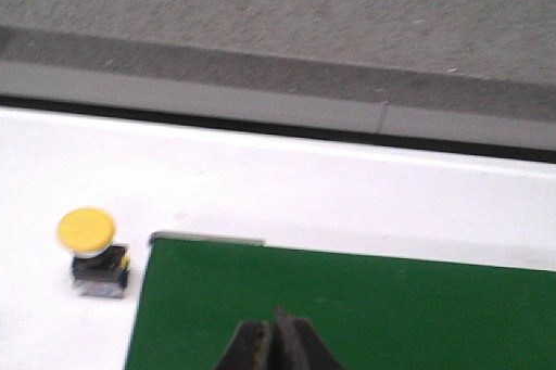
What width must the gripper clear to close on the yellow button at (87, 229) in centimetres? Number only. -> 3.6
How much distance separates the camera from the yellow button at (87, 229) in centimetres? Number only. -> 36.2
